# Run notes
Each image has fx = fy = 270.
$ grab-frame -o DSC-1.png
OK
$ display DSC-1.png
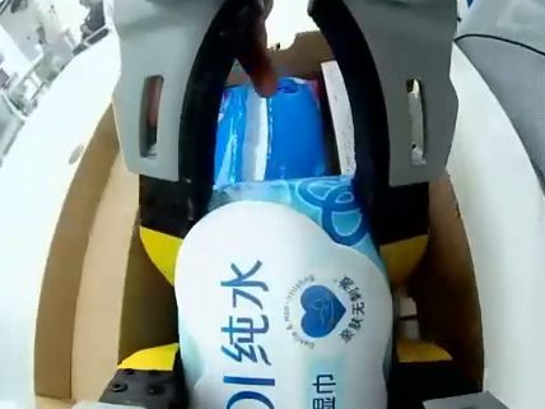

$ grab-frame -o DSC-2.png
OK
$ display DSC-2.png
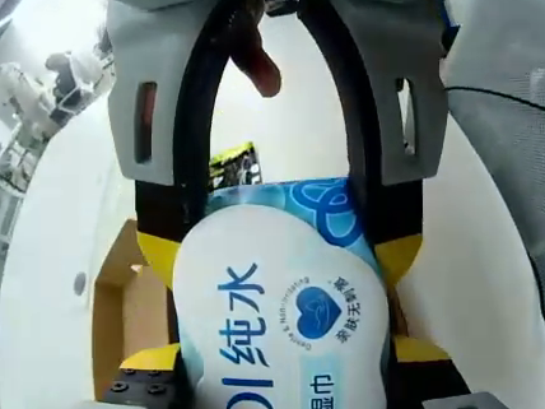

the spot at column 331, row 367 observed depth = 2.8 inches
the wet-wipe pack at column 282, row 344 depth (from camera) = 3.0 inches
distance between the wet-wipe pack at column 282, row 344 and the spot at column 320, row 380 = 0.7 inches
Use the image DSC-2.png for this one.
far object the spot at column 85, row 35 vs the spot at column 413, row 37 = the spot at column 85, row 35
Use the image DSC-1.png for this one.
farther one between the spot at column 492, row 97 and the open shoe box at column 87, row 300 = the spot at column 492, row 97
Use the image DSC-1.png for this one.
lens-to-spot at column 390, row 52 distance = 2.2 inches
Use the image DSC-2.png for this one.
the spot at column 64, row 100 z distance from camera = 84.4 inches
